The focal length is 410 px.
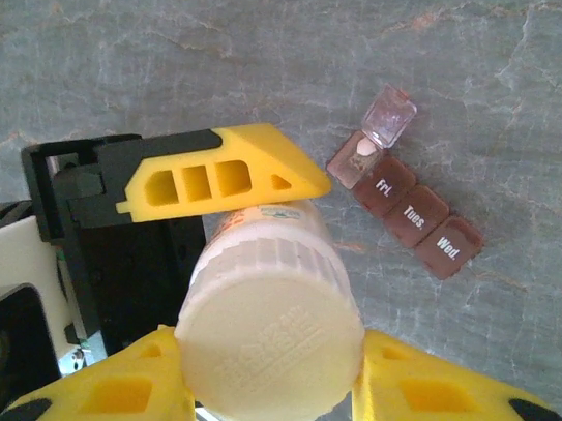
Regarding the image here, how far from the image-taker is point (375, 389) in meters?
0.070

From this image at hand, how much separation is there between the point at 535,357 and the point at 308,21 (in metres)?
0.286

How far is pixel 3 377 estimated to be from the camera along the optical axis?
9.8cm

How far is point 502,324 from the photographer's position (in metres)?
0.277

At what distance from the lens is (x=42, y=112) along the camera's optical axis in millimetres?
454

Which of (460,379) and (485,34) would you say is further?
(485,34)

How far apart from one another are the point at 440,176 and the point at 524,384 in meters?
0.152

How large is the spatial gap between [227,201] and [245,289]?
0.157 feet

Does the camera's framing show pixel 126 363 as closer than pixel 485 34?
Yes

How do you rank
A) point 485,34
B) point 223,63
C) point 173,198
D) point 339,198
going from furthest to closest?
1. point 223,63
2. point 339,198
3. point 485,34
4. point 173,198

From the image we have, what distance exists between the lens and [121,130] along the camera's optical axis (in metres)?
0.405

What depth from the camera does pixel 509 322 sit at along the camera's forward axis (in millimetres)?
275

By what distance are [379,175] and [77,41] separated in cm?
34.8

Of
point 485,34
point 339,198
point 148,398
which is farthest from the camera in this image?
point 339,198

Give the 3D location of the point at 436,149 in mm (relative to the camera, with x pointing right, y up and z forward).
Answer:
(107, 42, 279)

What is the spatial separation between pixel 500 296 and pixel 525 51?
0.523 ft

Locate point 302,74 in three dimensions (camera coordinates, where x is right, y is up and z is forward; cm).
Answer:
(1.7, 10.6, 31.4)

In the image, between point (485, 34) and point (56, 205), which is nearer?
point (56, 205)

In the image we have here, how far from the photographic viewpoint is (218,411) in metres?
0.089

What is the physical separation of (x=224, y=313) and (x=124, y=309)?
0.280 ft

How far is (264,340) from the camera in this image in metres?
0.085

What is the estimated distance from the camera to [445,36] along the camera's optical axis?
0.266 m

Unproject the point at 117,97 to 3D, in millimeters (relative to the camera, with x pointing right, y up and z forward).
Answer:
(-164, 113, 401)
